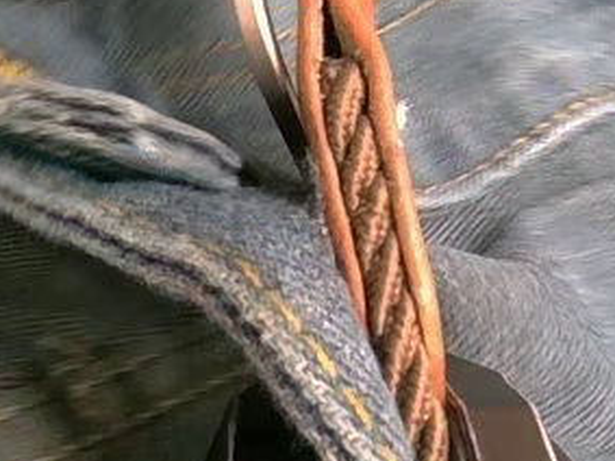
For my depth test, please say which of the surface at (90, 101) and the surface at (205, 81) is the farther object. The surface at (205, 81)
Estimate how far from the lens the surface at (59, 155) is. 8.0 cm
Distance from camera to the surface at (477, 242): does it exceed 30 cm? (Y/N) N
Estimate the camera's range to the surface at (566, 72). 13.6 cm
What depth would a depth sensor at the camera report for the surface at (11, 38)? 9.9 cm
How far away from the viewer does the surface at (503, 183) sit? 12.4 cm
